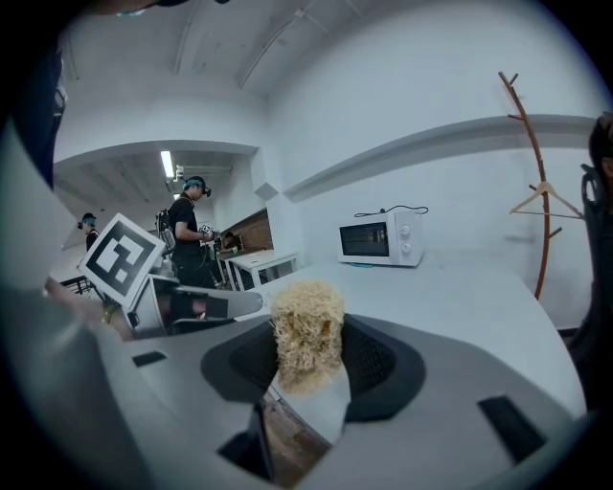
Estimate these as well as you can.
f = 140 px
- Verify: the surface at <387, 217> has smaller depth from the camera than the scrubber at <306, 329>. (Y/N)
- N
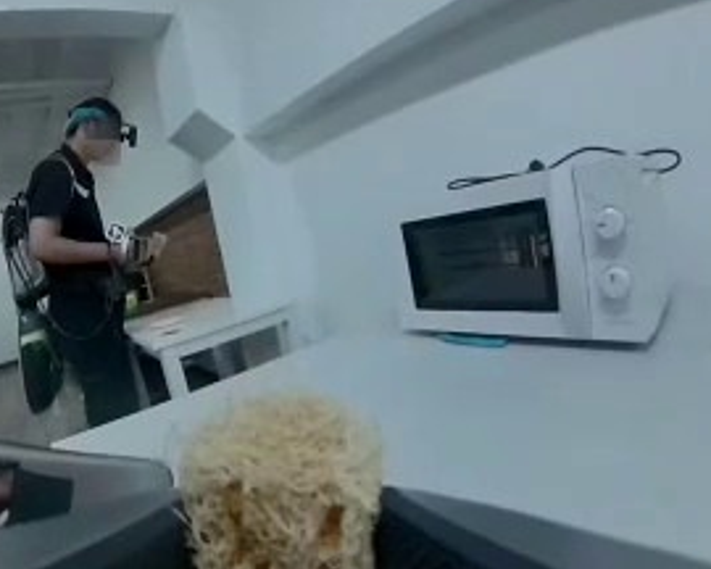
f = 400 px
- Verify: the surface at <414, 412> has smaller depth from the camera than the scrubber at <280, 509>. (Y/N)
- N
